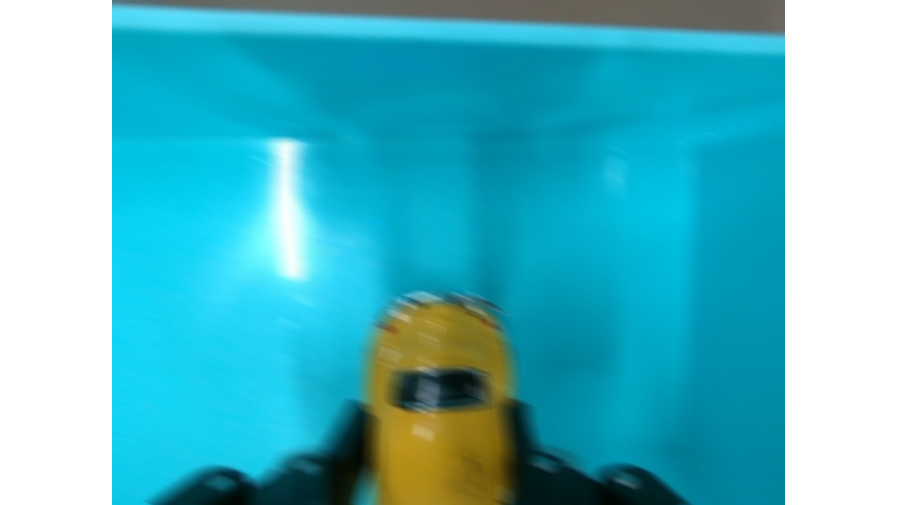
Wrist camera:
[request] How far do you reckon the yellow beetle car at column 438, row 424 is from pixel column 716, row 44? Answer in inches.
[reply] 4.6 inches
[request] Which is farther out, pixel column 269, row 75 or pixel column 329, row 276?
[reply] pixel column 329, row 276
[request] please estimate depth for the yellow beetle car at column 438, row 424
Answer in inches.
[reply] 4.7 inches
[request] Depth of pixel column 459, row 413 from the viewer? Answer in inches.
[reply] 4.8 inches
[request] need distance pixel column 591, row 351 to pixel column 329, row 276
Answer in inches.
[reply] 5.0 inches
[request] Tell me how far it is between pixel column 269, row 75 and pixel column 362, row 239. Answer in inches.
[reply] 3.5 inches
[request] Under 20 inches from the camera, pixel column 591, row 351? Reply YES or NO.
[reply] YES
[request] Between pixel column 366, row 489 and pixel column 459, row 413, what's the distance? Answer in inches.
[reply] 4.2 inches
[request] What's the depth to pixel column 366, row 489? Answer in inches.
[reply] 7.8 inches
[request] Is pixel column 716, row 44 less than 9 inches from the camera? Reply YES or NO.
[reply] YES
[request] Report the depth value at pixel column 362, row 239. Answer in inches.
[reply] 7.6 inches
